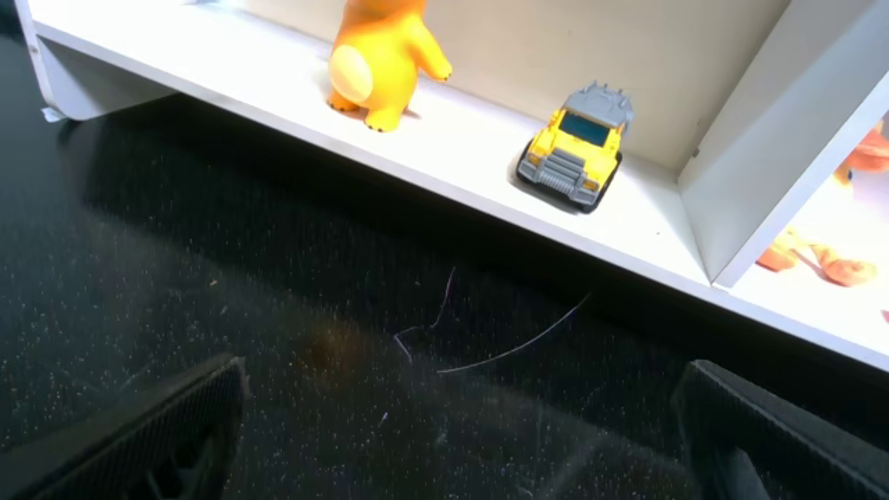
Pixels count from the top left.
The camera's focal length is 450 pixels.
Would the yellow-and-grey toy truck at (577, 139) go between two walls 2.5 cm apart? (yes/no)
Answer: no
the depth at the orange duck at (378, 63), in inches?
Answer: 12.0 in
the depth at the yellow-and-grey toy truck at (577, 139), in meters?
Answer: 0.296 m
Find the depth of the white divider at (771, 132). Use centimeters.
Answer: 28.9 cm
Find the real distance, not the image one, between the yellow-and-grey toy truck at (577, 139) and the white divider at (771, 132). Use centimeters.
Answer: 12.5 cm
